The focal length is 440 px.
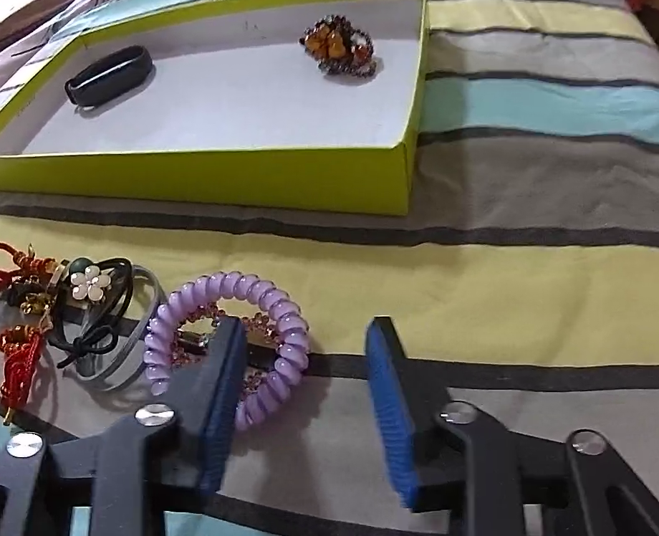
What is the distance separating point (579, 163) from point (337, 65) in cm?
13.3

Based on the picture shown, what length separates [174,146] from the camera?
0.211m

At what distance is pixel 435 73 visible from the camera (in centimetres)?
20.8

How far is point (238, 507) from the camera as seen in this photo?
114 mm

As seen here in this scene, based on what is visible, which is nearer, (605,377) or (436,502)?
(436,502)

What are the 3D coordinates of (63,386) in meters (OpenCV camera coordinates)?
(-0.102, 0.049, 0.145)

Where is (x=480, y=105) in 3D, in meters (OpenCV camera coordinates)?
(0.072, -0.074, 0.188)

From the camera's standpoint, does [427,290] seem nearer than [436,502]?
No

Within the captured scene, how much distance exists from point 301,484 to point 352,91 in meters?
0.178

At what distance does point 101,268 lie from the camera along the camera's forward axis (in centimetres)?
16.6

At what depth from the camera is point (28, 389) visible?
0.454 feet

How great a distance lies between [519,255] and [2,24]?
1012 mm

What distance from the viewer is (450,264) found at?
0.485 feet

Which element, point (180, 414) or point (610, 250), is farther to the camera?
point (610, 250)

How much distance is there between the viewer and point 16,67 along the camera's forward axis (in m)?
0.544

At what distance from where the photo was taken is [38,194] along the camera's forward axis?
21.7 centimetres

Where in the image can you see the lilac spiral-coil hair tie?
(276, 319)

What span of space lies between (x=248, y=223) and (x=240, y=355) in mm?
81
